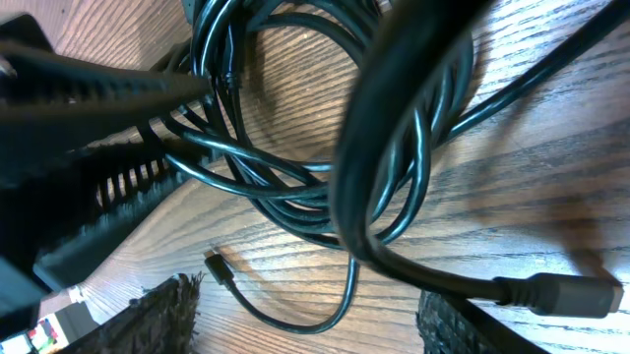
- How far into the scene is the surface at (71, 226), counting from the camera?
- It's roughly 11.6cm from the lens.
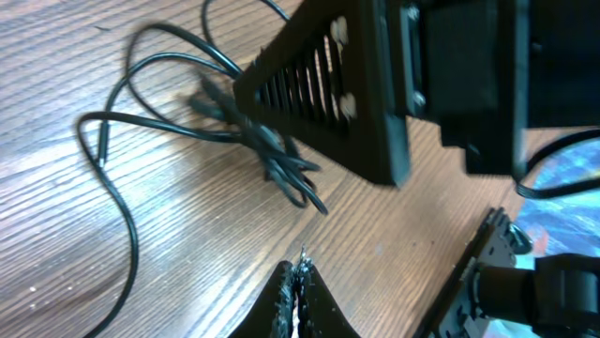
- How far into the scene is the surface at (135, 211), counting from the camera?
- It's roughly 23.6cm from the lens.
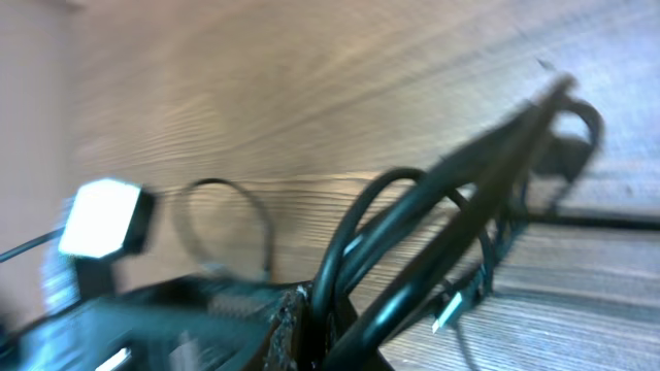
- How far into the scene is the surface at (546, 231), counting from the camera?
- It's roughly 22.3cm from the lens.
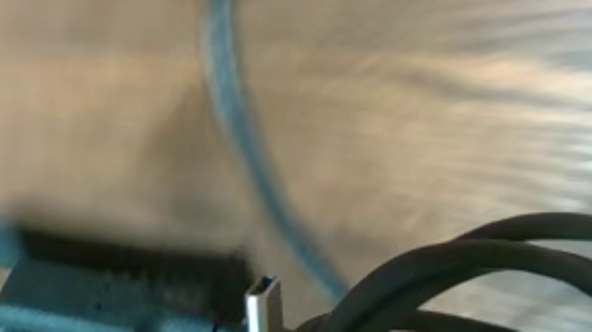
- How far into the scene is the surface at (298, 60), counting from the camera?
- It's roughly 28.9cm from the lens.
